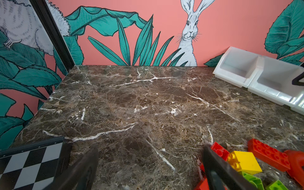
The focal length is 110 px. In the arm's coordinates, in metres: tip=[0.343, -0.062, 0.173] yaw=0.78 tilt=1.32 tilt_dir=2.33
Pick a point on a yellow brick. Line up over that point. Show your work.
Yellow brick: at (243, 161)
Spot straight below the gripper: (144, 188)
Gap right in the image ≈ 0.195 m
Gap up in the image ≈ 0.034 m
Image right, in the arm's axes = (cos(yaw), sin(yaw)) = (cos(0.78), sin(0.78)) = (0.711, 0.703)
Image up, in the arm's axes = (-sin(yaw), cos(yaw)) = (-0.703, 0.711)
Move = gap right × image right + gap up × image up = 0.195 × (0.711, 0.703) + 0.034 × (-0.703, 0.711) = (0.115, 0.161) m
New position = tip + move = (0.343, -0.062) + (0.115, 0.161) = (0.458, 0.099) m
Length of the move = √(0.115² + 0.161²) = 0.198 m
Lined up before moving (within 0.02 m)? 0.198 ≥ 0.02, so no
